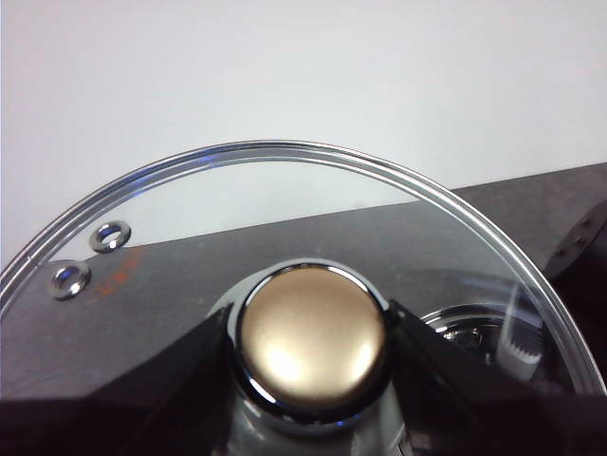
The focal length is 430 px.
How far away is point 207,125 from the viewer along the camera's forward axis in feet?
2.485

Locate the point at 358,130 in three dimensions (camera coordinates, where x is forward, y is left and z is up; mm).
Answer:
(798, -88, 181)

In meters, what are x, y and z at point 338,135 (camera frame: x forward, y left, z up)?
(0.797, -0.051, 0.173)

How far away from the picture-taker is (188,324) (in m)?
0.673

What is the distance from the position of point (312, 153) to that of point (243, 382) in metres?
0.142

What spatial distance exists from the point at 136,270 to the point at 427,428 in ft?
2.613

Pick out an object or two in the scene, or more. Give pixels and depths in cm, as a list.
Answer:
- lid [285,218]: 87.7 cm

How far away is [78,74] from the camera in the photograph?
2.266ft

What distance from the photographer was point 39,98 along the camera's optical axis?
700mm

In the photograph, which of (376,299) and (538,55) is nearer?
(376,299)

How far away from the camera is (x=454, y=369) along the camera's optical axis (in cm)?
8.8

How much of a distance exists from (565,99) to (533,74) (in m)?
0.093

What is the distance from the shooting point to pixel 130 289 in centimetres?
76.3

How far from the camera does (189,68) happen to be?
708mm

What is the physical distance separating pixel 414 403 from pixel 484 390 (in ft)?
0.081

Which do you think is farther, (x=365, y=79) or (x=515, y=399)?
(x=365, y=79)

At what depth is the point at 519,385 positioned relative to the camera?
0.271 ft

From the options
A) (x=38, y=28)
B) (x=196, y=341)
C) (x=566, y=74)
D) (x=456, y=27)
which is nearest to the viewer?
(x=196, y=341)
